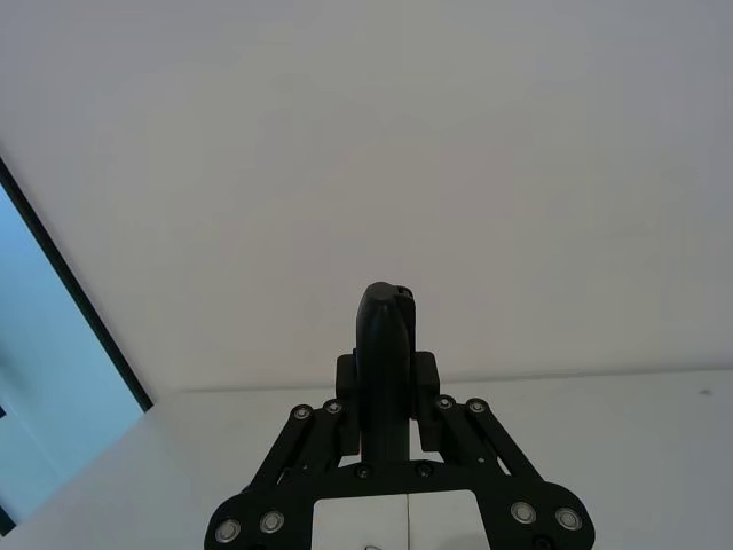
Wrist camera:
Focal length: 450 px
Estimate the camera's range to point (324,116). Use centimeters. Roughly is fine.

46 centimetres

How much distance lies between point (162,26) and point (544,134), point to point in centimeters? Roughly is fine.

40 centimetres

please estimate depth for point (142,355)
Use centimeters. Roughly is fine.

73 centimetres

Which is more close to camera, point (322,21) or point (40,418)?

point (322,21)

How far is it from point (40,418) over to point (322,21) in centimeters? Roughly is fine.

91 centimetres

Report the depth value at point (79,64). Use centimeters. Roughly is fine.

51 centimetres

